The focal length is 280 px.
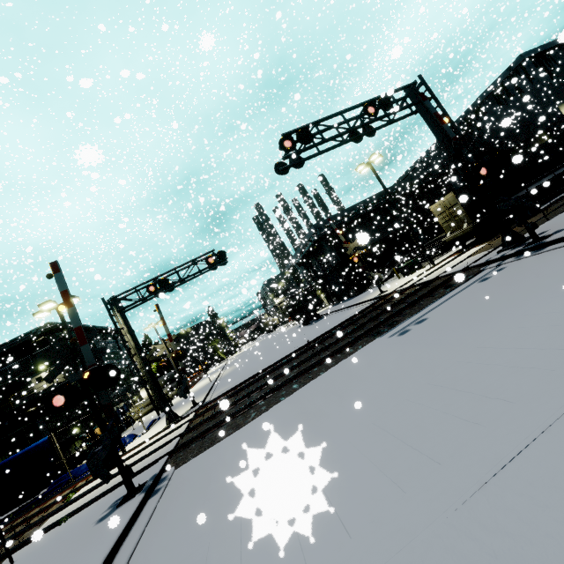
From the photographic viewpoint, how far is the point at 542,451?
2986 millimetres

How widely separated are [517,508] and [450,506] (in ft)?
1.99

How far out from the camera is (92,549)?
6.09m

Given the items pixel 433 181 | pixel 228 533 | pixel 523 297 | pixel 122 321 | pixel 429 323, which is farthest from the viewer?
pixel 433 181

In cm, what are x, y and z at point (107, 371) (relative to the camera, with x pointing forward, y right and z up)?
(849, -527, -269)

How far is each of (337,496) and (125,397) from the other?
45.6 meters

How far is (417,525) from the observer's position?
295 cm

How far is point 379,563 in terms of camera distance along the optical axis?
2.79 metres

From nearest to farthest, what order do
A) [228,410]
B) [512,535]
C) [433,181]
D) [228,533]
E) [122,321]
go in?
[512,535], [228,533], [228,410], [122,321], [433,181]

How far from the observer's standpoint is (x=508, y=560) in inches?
89.4

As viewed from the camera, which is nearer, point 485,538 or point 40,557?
point 485,538

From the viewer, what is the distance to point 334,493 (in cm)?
408

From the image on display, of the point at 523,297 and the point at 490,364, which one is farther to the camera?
the point at 523,297

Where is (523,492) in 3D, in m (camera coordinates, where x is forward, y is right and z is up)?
(2.70, 2.31, -2.01)

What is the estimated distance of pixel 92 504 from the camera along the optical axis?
956 cm

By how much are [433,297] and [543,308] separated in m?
6.55

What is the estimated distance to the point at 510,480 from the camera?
2.87 m

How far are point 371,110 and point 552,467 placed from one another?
42.4 ft

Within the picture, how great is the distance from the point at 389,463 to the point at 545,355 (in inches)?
119

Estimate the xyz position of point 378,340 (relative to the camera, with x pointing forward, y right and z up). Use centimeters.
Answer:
(1086, 372, -226)

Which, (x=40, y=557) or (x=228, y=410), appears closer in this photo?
(x=40, y=557)

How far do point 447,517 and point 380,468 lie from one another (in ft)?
3.51

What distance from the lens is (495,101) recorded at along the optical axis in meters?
39.3
